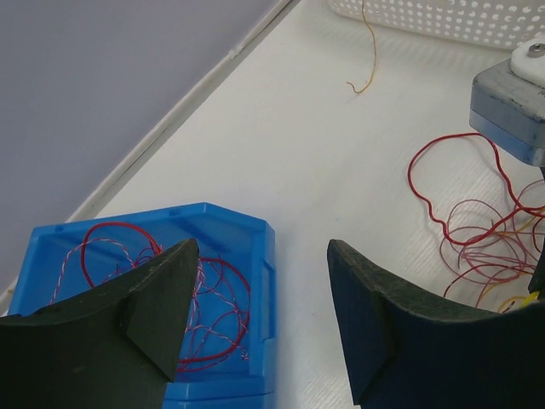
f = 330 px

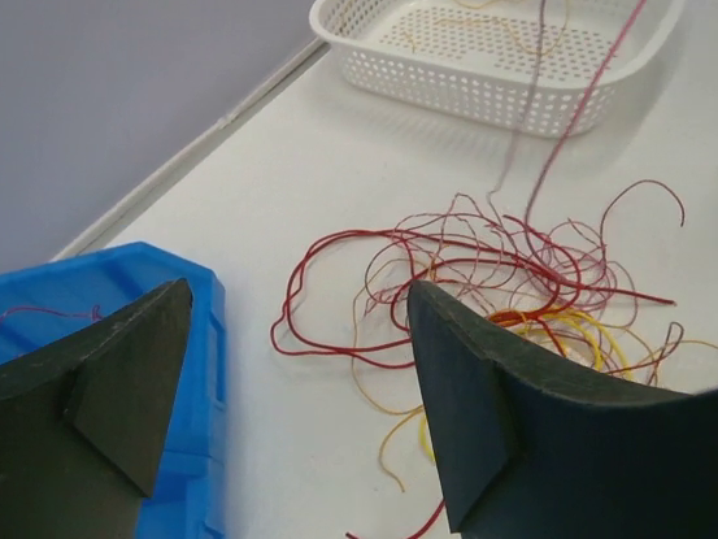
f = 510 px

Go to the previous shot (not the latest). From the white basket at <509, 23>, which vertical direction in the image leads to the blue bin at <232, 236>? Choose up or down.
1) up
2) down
2
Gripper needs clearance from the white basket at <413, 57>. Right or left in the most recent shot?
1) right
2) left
2
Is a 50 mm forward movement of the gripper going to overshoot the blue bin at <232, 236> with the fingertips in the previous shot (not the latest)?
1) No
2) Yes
1
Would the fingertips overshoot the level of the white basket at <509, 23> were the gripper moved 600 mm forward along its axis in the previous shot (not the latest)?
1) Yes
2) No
1
